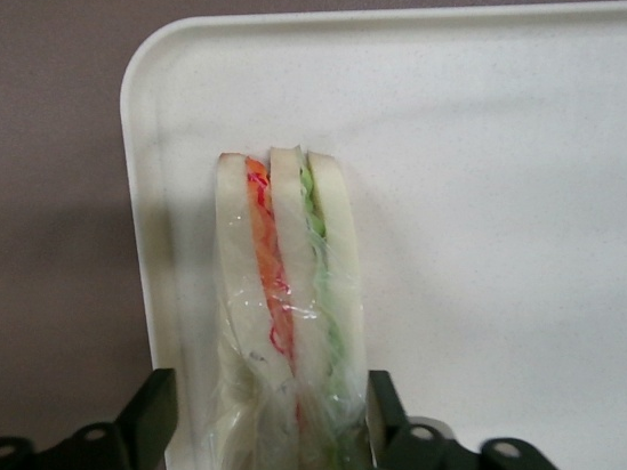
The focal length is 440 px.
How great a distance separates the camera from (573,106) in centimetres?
18.5

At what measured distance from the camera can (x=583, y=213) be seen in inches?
7.66

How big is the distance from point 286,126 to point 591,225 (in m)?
0.140

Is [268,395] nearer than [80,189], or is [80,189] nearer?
[268,395]

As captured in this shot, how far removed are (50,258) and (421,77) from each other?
0.604 ft

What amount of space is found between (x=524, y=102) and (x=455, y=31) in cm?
4.1

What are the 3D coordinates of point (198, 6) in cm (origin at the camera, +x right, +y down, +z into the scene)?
(-4.7, -9.3, 18.0)

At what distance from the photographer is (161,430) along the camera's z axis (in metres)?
0.138

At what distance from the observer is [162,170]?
19.0 cm

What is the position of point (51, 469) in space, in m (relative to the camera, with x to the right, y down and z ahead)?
(-0.062, 0.056, 0.103)

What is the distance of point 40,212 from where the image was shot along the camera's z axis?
198mm

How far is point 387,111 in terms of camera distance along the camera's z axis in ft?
0.610

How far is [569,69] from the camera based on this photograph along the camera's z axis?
0.182m

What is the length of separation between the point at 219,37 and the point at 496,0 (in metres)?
0.112

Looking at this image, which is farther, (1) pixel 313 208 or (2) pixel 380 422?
(1) pixel 313 208

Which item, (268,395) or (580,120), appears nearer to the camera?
(268,395)

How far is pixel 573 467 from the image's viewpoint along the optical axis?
222 mm

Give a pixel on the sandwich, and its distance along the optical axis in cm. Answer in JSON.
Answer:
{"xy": [291, 341], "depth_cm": 14.8}
